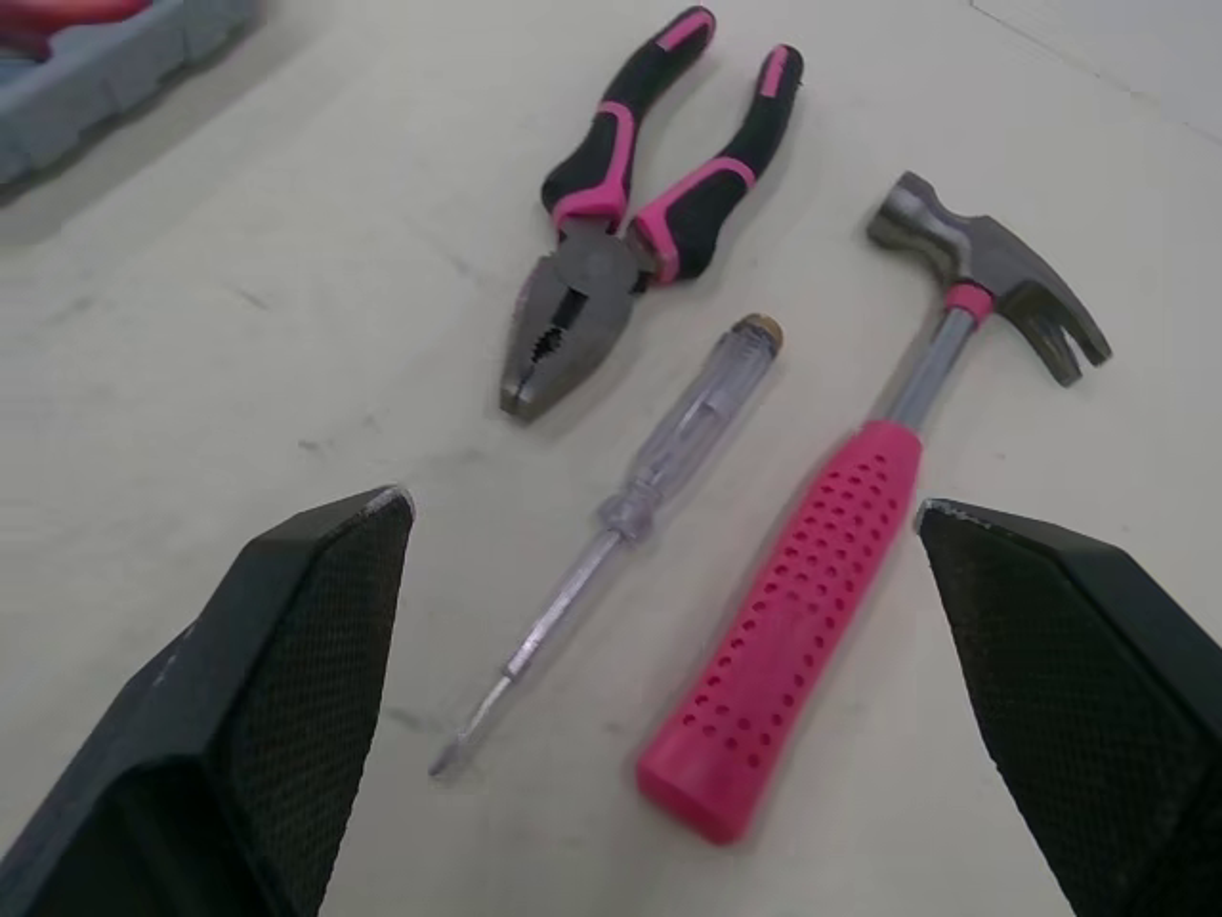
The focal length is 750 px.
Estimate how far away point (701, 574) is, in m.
0.17
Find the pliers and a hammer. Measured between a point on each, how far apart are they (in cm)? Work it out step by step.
Pliers: at (583, 287), depth ≈ 18.4 cm
Hammer: at (711, 759), depth ≈ 14.1 cm
Offset in the image plane ≈ 10.2 cm
Depth offset = 18.4 - 14.1 = 4.3 cm
Total distance = sqrt(offset in the image plane^2 + depth offset^2) = sqrt(10.2^2 + 4.3^2) = 11.1 cm
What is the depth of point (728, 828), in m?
0.14
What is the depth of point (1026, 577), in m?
0.08
